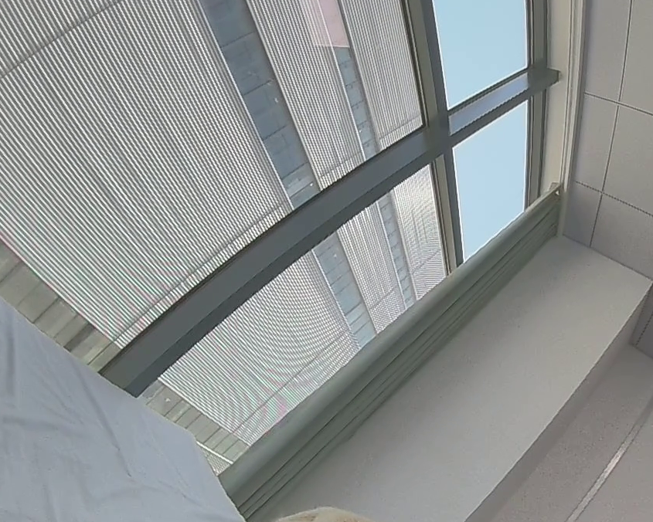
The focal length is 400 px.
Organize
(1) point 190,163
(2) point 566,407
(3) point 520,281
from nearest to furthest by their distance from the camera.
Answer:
(1) point 190,163 → (2) point 566,407 → (3) point 520,281

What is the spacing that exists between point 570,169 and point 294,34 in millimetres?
1886

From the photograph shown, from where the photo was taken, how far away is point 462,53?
1733 millimetres

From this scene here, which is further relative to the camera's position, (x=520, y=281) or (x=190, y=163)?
(x=520, y=281)

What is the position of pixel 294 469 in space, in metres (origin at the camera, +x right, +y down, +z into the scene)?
(-0.185, 1.004, 1.789)

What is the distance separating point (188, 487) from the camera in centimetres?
101.9

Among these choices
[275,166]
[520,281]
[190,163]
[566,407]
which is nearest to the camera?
[190,163]

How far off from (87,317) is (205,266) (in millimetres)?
439

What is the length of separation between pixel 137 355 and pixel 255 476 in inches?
31.70

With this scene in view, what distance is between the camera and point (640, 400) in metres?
2.221

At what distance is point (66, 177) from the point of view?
3.434 ft

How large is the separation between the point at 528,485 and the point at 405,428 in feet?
3.504

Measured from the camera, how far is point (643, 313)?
2271 millimetres

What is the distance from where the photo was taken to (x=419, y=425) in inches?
77.01

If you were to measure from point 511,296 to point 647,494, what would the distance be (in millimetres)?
1673

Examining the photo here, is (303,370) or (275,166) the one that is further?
(303,370)

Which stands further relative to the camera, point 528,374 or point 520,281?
point 520,281

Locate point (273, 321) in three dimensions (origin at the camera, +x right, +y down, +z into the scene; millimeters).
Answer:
(-220, 242, 1635)

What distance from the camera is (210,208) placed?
4.514 feet

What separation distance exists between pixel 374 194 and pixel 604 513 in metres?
2.431

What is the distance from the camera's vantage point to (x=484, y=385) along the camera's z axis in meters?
2.003

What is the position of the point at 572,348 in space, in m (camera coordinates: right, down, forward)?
(1.413, 0.468, 1.993)

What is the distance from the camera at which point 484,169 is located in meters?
2.151
